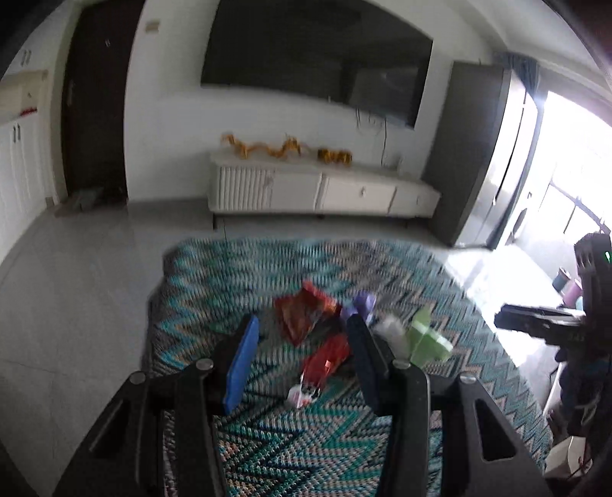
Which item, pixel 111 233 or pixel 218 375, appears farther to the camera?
pixel 111 233

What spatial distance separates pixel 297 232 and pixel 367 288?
1037mm

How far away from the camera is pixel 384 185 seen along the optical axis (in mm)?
1500

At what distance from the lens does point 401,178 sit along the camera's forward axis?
1.617 m

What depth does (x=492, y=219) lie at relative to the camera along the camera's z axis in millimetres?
1762

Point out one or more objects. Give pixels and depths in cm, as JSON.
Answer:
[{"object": "red snack wrapper", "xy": [325, 359], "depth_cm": 24.4}, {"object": "zigzag rug", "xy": [236, 275], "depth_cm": 35.3}]

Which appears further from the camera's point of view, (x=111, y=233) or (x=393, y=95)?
(x=393, y=95)

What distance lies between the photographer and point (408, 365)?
73 mm

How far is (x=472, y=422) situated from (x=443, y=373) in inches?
11.43

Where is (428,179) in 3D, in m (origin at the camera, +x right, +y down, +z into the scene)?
(1.170, -0.734, 1.892)

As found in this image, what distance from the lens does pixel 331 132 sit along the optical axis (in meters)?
1.431

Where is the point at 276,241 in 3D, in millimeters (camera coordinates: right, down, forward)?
(-50, -31, 441)

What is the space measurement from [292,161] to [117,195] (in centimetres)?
137.8

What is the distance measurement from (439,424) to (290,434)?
0.184 meters

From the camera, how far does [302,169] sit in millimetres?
1244

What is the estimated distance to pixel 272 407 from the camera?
205mm

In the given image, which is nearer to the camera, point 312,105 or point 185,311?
point 185,311

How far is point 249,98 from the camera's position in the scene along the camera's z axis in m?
1.115
